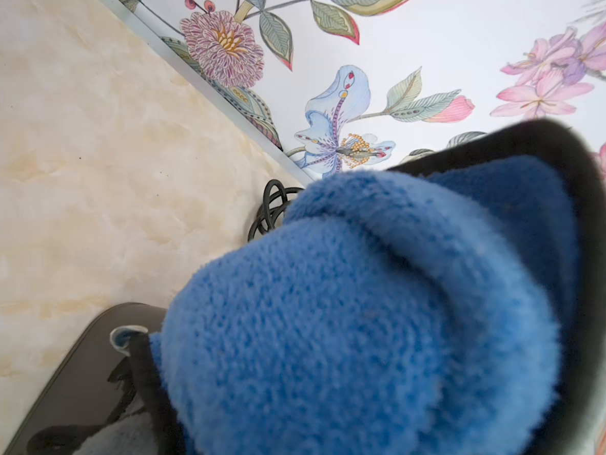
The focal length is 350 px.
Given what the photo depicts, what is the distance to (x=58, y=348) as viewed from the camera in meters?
0.223

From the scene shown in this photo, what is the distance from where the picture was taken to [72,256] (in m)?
0.237

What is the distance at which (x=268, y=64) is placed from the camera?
348 mm

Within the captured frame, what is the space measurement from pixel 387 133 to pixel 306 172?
0.126 meters

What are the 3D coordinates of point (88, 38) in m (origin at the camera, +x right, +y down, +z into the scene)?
(-0.181, -0.148, 0.266)

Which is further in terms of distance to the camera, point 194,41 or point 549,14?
point 194,41

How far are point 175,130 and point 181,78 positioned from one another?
5.2 centimetres

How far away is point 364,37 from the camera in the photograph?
31.2cm

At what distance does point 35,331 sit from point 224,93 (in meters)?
0.291

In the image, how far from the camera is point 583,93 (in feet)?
1.093

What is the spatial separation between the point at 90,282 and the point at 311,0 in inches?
10.87

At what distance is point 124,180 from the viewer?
0.276 meters

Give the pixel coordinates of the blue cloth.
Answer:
[352, 339]

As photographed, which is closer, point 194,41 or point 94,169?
point 94,169

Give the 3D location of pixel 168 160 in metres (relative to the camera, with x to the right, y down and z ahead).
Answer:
(-0.130, -0.059, 0.312)

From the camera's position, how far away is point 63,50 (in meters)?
0.250

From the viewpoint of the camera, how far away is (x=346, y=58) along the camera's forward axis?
331mm

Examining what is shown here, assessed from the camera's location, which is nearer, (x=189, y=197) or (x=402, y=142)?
(x=189, y=197)
